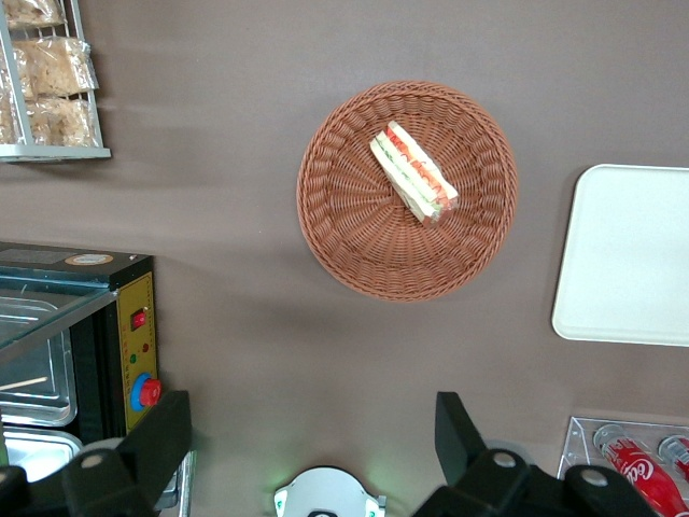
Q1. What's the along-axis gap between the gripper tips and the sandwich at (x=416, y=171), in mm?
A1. approx. 365 mm

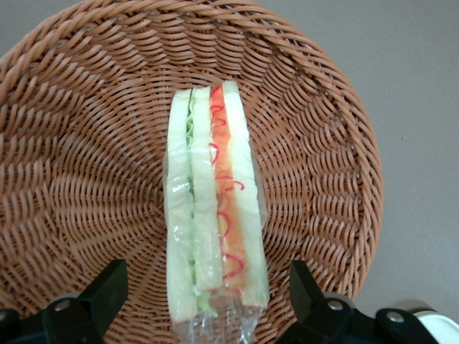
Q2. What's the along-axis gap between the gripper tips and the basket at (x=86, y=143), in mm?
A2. approx. 72 mm

